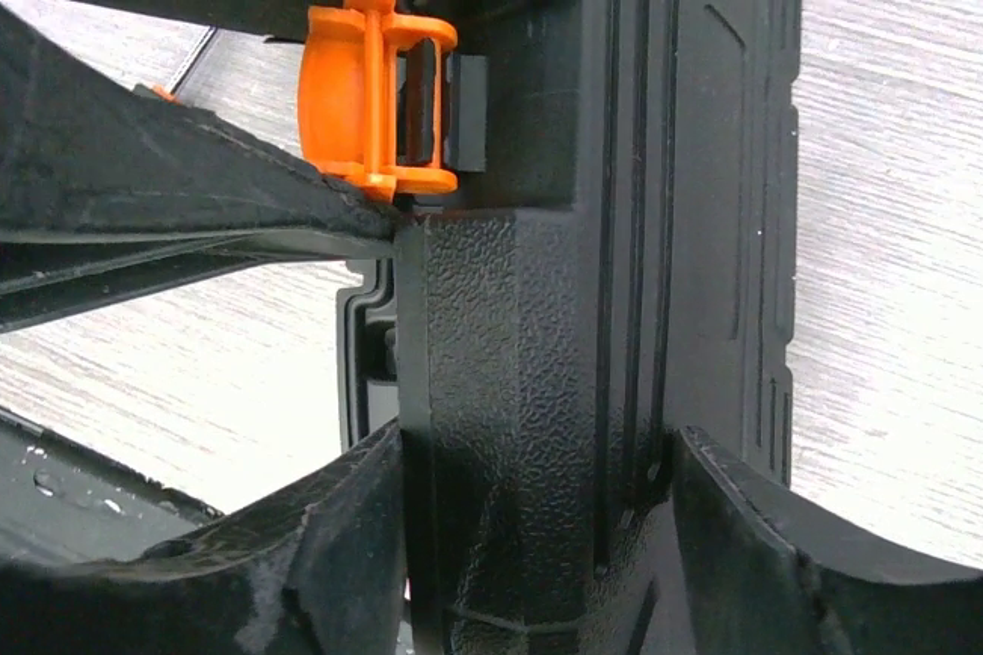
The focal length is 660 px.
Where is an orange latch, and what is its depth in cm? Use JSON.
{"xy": [358, 33], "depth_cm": 11.4}
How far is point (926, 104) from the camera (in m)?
0.26
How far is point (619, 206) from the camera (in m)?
0.11
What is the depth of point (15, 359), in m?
0.33
